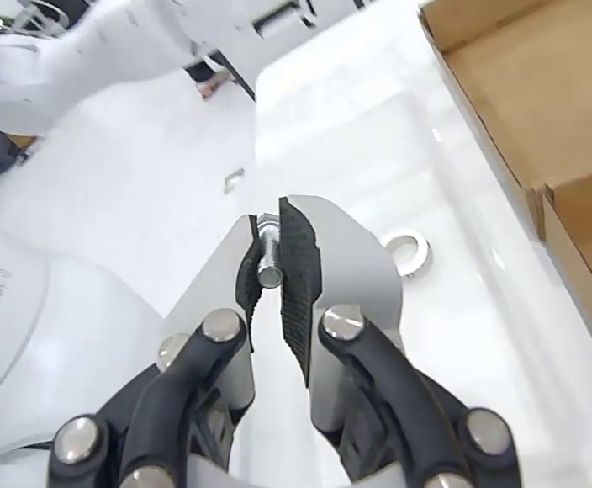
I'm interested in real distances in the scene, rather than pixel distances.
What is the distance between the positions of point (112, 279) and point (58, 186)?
3.245m

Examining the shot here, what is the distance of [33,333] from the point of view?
35.0 cm

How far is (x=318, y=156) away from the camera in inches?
21.14

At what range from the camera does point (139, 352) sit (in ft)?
1.428

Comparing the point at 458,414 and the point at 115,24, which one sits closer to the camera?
the point at 458,414

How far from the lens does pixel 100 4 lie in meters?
0.460

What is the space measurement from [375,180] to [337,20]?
25.06 inches

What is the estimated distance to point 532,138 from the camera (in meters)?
0.365

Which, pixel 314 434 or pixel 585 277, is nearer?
pixel 585 277

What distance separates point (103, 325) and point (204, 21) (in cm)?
34.8

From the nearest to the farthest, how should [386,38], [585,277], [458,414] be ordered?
1. [458,414]
2. [585,277]
3. [386,38]

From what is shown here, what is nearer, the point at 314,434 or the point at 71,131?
the point at 314,434

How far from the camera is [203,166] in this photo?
85.75 inches

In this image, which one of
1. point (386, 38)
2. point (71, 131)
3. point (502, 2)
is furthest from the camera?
point (71, 131)

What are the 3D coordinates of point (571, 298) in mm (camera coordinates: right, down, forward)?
(199, 41, 288)

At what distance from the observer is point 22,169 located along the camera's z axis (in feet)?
12.243

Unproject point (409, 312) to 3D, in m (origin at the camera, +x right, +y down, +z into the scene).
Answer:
(0.095, 0.061, 0.353)

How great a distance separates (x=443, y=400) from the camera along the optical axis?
0.257 feet

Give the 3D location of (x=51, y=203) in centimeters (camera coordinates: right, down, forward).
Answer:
(-187.6, -30.4, 306.3)

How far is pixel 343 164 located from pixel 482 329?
26.5 centimetres

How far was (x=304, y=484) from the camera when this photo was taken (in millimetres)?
323

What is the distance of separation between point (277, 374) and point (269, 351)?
0.029m

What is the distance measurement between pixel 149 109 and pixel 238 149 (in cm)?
140.2
